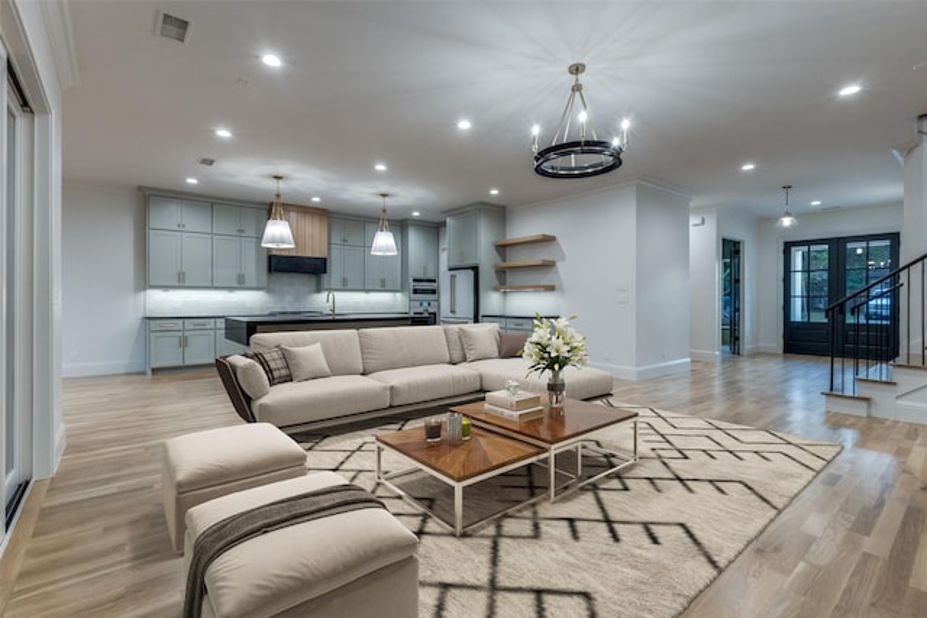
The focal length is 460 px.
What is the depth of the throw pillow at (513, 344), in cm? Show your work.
Edge pixels: (498, 335), (528, 335)
Real span: about 33.8 cm
Span in pixels = 528 - 498 = 30 px
Depth = focal length * real span / span in pixels = 460 * 33.8 / 30 = 518.3 cm
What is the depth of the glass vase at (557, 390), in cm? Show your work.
Edge pixels: (555, 370), (555, 407)
Real span: about 25.1 cm
Span in pixels = 407 - 370 = 37 px
Depth = focal length * real span / span in pixels = 460 * 25.1 / 37 = 312.1 cm
